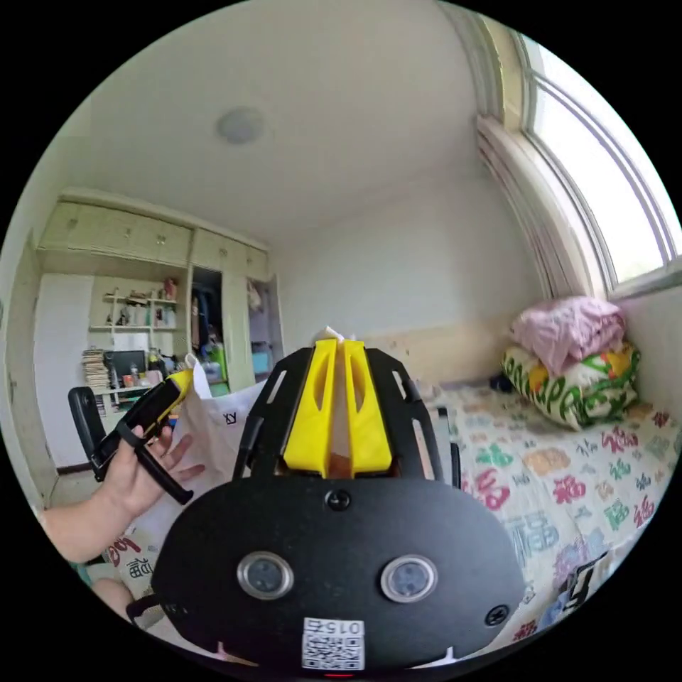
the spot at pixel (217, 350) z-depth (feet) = 12.9
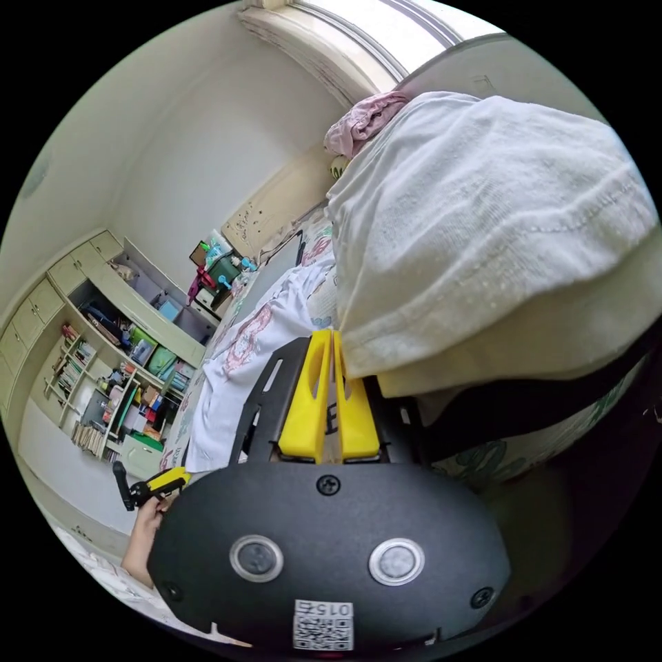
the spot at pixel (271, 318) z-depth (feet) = 2.9
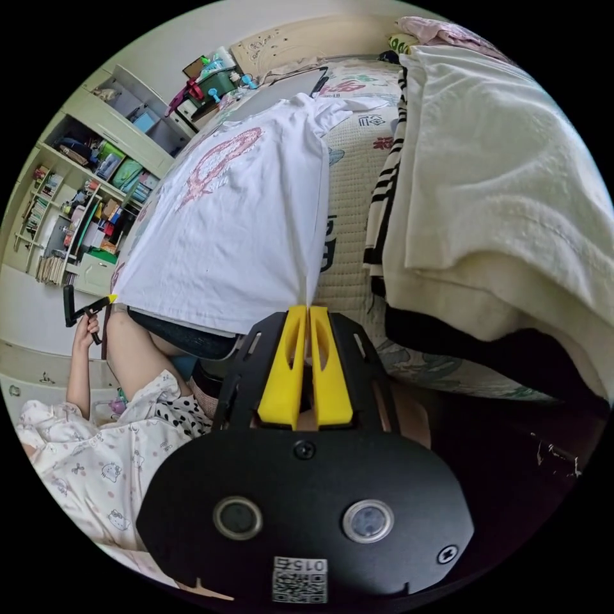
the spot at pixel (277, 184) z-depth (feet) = 1.4
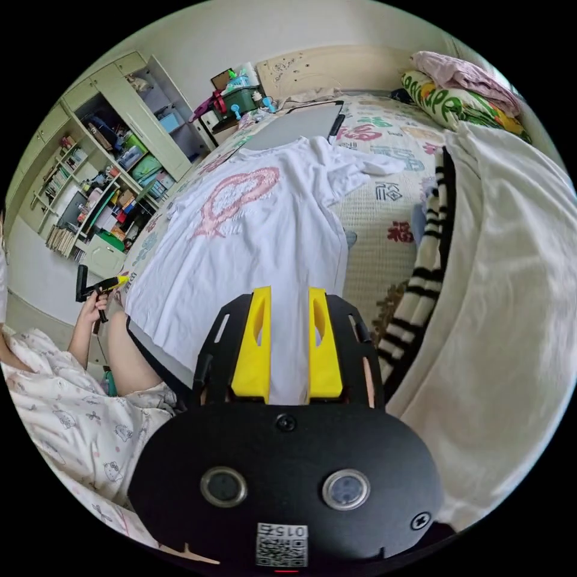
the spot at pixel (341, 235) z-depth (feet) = 1.6
